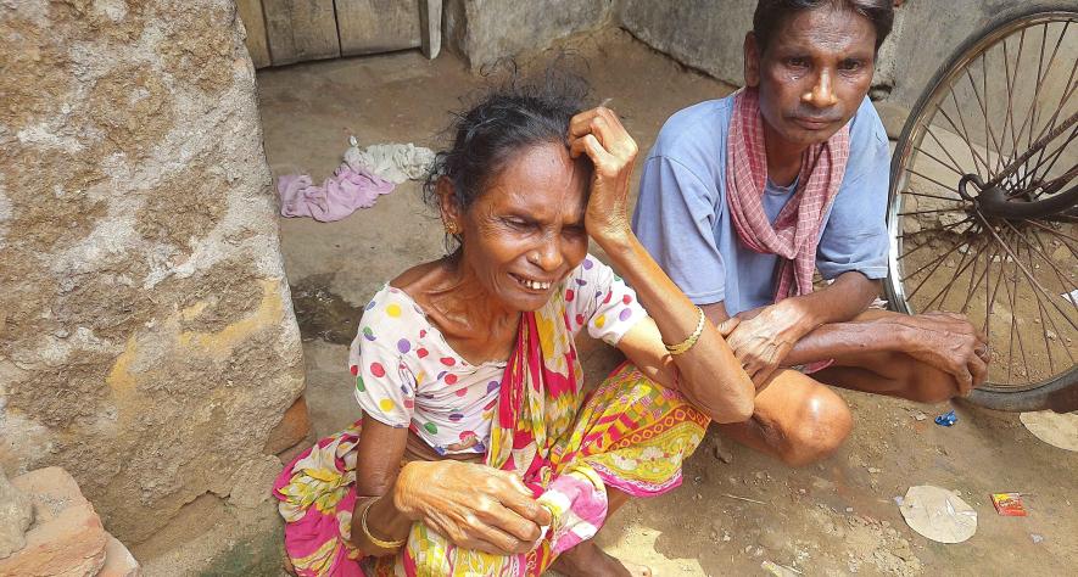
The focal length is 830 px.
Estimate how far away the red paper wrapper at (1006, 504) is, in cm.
262.5
